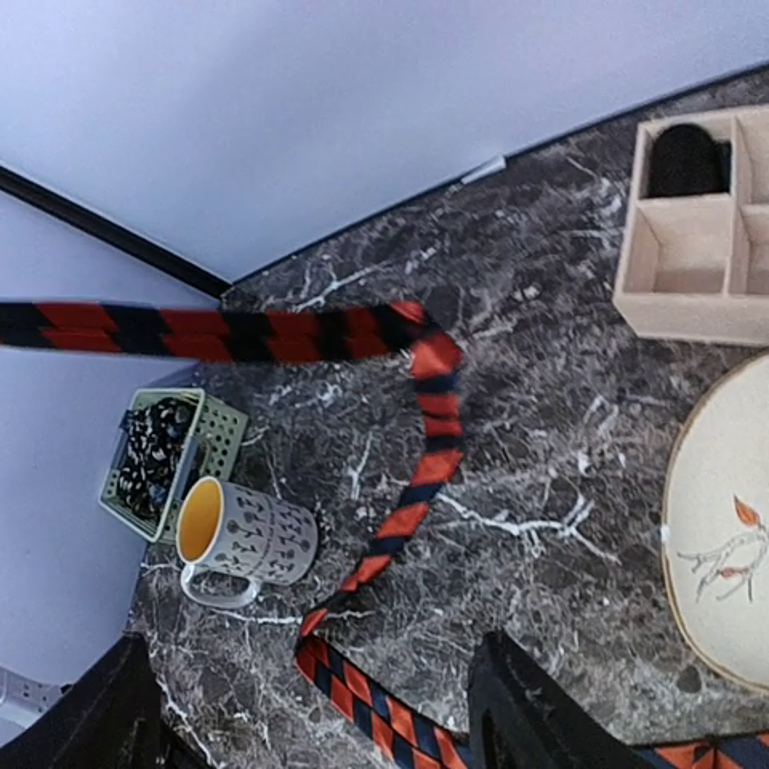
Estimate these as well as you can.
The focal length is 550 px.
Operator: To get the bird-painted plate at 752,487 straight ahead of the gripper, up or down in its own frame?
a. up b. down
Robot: b. down
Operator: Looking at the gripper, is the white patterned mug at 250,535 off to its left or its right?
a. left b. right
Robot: a. left
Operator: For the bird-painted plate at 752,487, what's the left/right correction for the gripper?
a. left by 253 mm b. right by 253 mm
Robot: b. right by 253 mm
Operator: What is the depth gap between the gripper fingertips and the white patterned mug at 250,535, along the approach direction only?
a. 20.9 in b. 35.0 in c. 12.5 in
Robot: c. 12.5 in
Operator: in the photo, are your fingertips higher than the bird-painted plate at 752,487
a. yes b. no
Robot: b. no
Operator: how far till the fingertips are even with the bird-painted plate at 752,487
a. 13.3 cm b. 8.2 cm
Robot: a. 13.3 cm
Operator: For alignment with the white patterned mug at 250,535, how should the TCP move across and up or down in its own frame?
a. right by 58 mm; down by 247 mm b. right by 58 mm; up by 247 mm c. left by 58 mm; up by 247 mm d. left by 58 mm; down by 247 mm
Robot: d. left by 58 mm; down by 247 mm
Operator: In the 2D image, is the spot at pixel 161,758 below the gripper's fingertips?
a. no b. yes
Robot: b. yes
